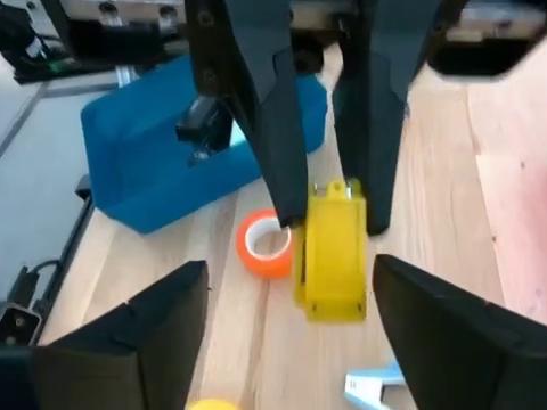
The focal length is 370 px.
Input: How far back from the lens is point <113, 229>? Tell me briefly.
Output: 41.5 cm from the camera.
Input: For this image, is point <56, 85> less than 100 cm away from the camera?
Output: No.
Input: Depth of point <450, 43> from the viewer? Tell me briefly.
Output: Depth: 16.5 cm.
